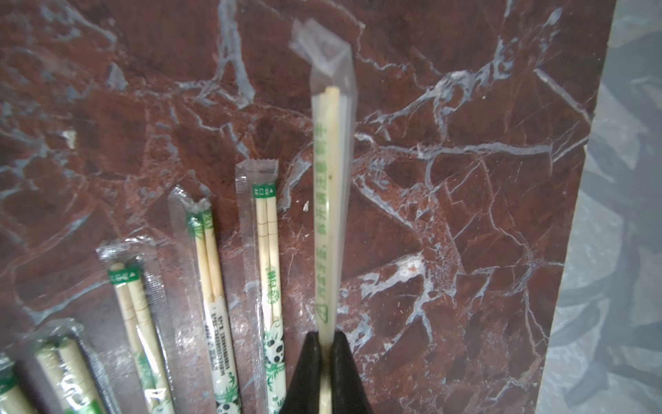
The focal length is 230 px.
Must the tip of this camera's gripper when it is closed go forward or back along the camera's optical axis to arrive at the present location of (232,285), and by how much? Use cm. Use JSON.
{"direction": "forward", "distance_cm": 3.0}

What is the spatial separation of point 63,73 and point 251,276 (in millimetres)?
110

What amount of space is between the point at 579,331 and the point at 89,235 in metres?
0.432

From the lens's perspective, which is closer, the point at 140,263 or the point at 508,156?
the point at 140,263

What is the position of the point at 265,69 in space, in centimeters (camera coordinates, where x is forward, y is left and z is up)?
(11.0, 2.8, 6.1)

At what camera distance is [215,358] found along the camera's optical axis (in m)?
0.124

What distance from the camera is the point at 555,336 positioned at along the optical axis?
0.246 meters

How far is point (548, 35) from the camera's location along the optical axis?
16.0cm

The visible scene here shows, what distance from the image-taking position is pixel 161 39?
3.79 inches

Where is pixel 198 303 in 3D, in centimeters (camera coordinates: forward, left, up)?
(12.1, 6.5, -4.6)

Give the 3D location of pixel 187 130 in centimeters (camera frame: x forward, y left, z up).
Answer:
(10.5, 6.2, 3.3)

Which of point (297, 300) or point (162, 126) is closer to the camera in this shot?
point (162, 126)

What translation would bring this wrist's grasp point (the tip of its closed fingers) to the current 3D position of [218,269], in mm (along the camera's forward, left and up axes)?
(22, 53, 22)

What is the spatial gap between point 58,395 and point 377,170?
0.187 metres

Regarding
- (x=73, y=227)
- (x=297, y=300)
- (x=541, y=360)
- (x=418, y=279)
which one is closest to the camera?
(x=73, y=227)

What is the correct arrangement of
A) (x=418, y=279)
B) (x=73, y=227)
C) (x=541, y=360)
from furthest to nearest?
(x=541, y=360), (x=418, y=279), (x=73, y=227)

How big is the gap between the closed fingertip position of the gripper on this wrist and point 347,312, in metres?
0.060

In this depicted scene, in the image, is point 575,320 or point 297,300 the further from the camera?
point 575,320

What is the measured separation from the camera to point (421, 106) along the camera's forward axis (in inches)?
5.51

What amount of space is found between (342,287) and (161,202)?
10.7 cm

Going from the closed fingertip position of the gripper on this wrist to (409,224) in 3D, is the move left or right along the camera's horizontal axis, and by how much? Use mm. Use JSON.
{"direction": "right", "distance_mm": 57}

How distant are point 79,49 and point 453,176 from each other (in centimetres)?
19.9

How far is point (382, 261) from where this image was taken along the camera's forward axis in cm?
15.4

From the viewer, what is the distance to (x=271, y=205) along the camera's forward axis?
118 mm

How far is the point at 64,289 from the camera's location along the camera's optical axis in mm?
102

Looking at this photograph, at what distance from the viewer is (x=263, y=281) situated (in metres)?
0.125

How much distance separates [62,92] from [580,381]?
1.651 feet
